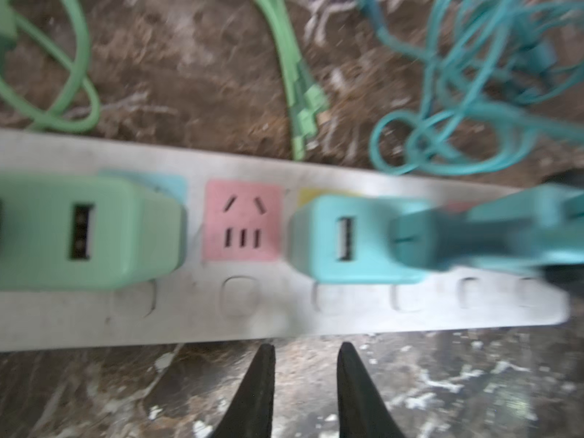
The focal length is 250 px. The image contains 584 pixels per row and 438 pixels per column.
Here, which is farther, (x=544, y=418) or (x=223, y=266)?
(x=544, y=418)

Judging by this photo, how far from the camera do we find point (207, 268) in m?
0.108

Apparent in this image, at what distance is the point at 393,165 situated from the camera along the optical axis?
161 millimetres

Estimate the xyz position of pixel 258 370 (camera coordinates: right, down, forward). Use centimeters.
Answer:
(-1.0, 4.5, 7.9)

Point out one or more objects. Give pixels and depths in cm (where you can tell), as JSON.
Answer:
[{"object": "teal plug", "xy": [340, 243]}, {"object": "white power strip", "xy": [261, 318], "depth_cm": 11.0}, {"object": "pink socket", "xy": [242, 223], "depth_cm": 11.2}, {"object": "mint green plug", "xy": [71, 231], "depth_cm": 6.0}]

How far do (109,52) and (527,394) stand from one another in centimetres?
33.7

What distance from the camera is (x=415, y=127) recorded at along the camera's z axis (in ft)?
0.534

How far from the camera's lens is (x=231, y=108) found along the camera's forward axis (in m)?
0.146

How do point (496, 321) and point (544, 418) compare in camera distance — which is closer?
point (496, 321)

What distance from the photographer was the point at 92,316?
0.099 m

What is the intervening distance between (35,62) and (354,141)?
17.4cm

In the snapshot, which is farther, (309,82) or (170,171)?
(309,82)

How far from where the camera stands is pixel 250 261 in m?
0.112

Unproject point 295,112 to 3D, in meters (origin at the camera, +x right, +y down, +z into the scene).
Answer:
(0.003, -0.060, 0.148)

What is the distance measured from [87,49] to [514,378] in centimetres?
32.8

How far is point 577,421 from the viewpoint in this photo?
0.174 m

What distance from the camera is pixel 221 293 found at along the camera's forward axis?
0.355 ft

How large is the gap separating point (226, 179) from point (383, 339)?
0.130 meters
